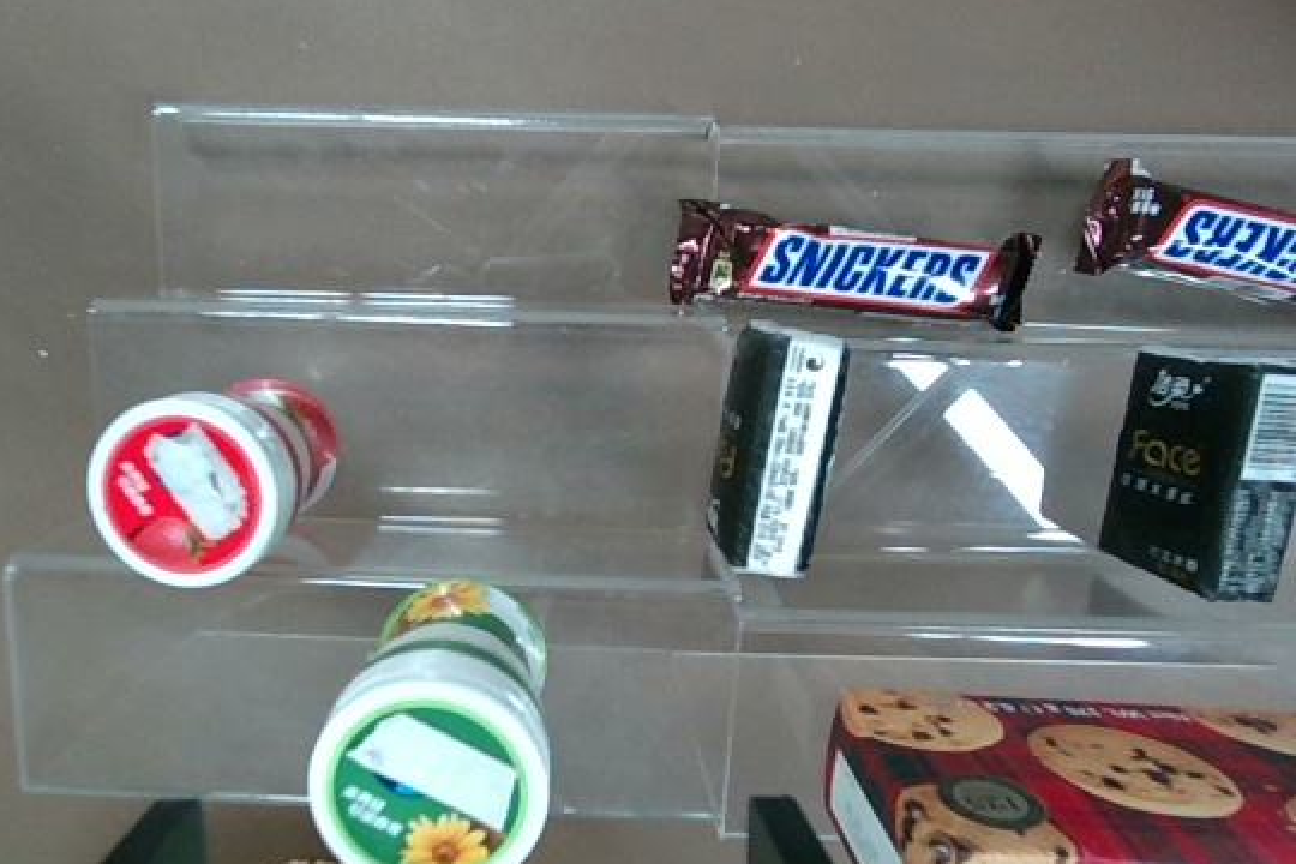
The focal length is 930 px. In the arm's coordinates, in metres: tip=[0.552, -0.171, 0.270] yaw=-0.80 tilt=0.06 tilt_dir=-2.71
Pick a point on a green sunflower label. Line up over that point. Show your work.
Green sunflower label: at (430, 781)
Going straight down, the gripper lands at: (502, 679)
Gap right in the picture ≈ -0.015 m
Gap up in the picture ≈ -0.020 m
Picture right, in the arm's axes = (cos(yaw), sin(yaw)) = (cos(-0.80), sin(-0.80)) = (0.697, -0.717)
Picture up, in the arm's axes = (-sin(yaw), cos(yaw)) = (0.717, 0.697)
Move = gap right × picture right + gap up × picture up = -0.015 × (0.697, -0.717) + (-0.020) × (0.717, 0.697) = (-0.025, -0.003) m
Target = tip + move = (0.552, -0.171) + (-0.025, -0.003) = (0.527, -0.174) m
Length of the move = √((-0.025)² + (-0.003)²) = 0.025 m
Lined up before the move (within 0.02 m)? 0.025 ≥ 0.02, so no
